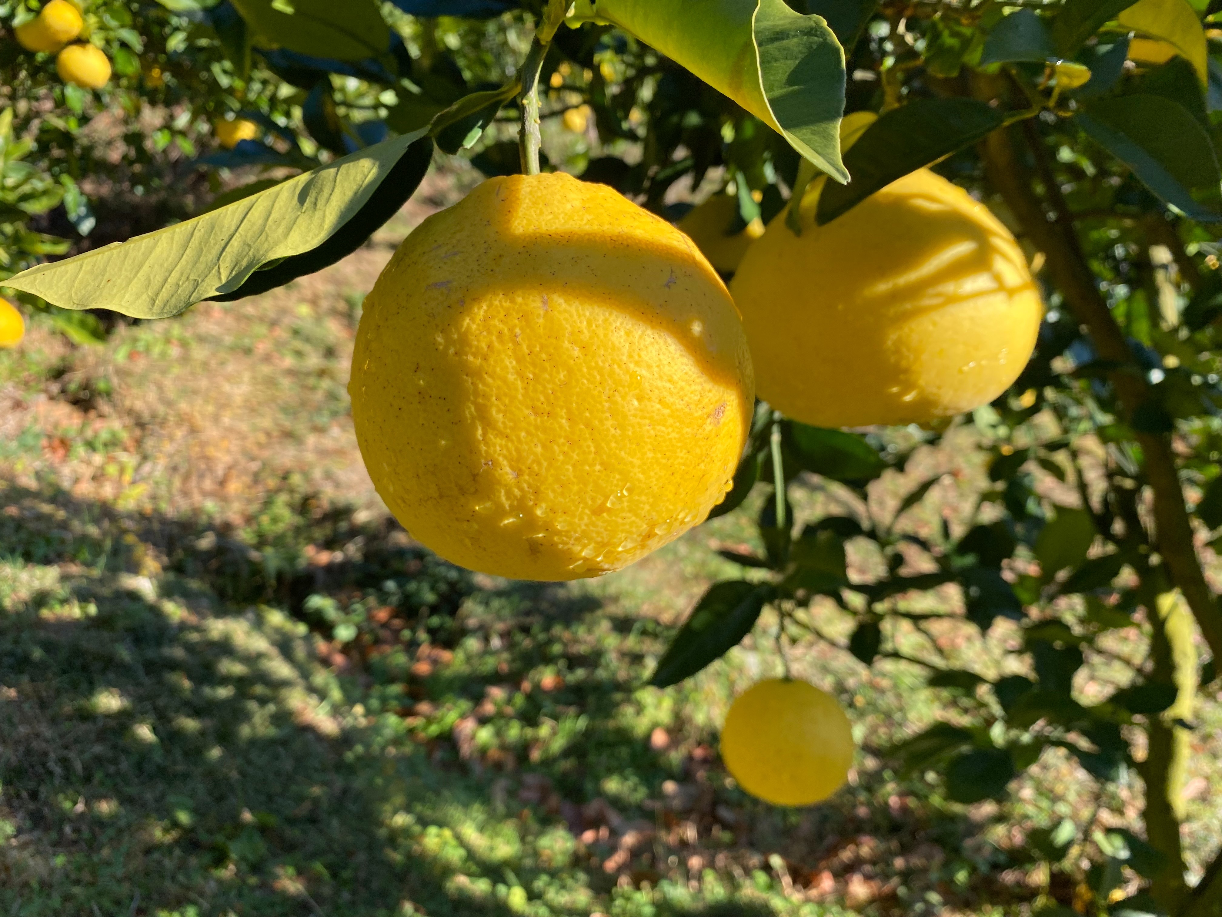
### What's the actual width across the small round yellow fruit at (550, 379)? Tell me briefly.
Just about 9.6 centimeters.

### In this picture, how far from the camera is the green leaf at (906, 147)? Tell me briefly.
30.3 centimeters.

